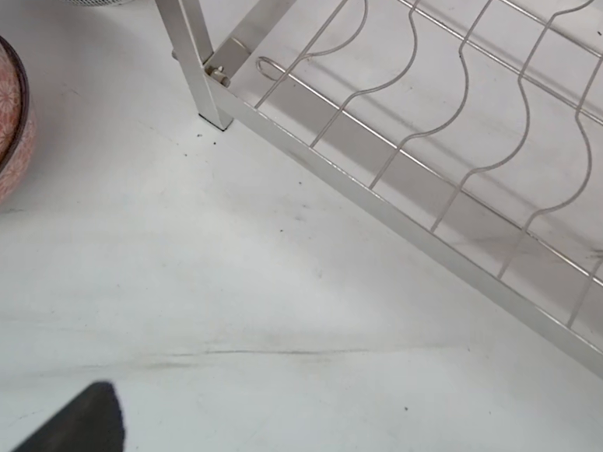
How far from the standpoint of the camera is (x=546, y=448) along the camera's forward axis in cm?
27.3

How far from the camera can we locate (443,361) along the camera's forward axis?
28.6 centimetres

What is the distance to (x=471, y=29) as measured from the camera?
1.059 feet

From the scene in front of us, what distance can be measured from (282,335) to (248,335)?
0.018m

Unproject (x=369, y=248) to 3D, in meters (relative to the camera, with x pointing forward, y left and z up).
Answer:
(0.303, -0.040, -0.010)

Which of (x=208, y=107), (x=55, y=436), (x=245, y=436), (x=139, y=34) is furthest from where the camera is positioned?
(x=139, y=34)

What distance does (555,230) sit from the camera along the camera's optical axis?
0.297 metres

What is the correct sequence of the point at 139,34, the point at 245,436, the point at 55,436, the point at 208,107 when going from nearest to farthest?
the point at 55,436 < the point at 245,436 < the point at 208,107 < the point at 139,34

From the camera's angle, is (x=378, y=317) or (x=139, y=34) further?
(x=139, y=34)

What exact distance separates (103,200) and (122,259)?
0.035 meters

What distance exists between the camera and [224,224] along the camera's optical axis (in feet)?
1.021

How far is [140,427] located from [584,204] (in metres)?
0.267

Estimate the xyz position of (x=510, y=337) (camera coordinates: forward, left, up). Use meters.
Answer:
(0.287, -0.115, -0.055)

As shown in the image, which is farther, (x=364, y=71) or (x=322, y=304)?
(x=364, y=71)

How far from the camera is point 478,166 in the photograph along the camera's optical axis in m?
0.309

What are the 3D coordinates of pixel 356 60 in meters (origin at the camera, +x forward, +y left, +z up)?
(0.332, -0.037, 0.103)

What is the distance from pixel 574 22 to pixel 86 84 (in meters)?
0.330

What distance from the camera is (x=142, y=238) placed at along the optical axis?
0.312 m

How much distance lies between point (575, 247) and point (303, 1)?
0.231 m

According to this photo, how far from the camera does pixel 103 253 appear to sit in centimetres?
31.1

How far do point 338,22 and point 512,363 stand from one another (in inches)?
8.81

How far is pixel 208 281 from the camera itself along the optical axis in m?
0.304

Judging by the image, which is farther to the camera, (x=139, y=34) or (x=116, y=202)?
(x=139, y=34)
